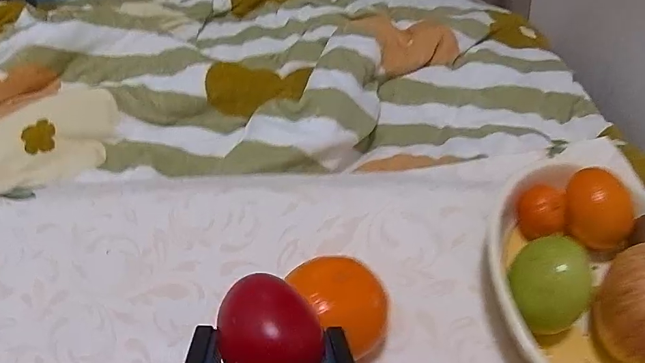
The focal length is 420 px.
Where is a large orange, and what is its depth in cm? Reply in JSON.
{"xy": [347, 297], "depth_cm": 19.3}
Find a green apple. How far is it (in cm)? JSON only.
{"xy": [551, 269], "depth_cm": 18.1}
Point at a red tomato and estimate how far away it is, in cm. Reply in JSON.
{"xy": [271, 334], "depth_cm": 10.6}
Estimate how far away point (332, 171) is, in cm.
53.3
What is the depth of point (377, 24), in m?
0.74
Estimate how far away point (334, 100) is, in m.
0.56
